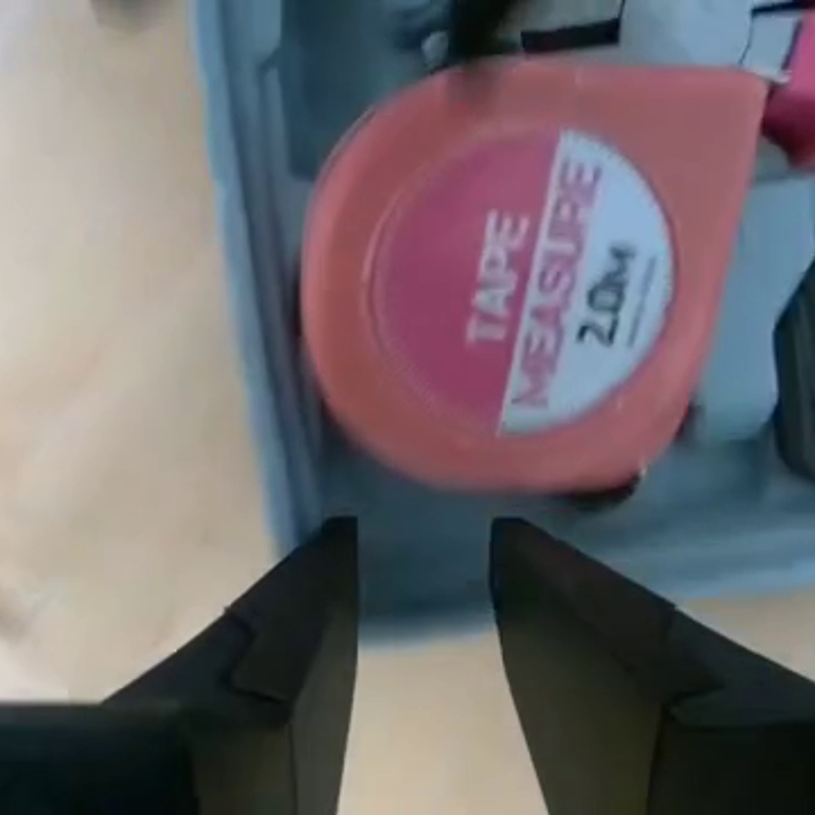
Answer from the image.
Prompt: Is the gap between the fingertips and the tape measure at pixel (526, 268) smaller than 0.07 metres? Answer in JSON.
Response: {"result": true}

